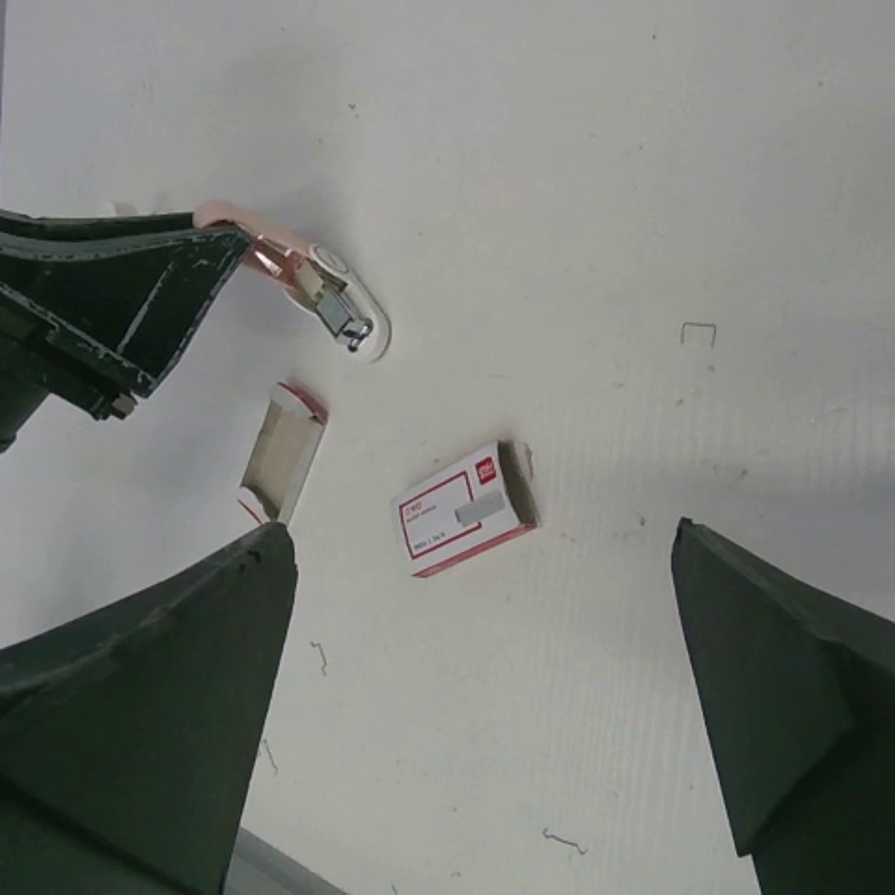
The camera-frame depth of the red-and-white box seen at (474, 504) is 0.309 m.
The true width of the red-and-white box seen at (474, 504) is 0.040 m.
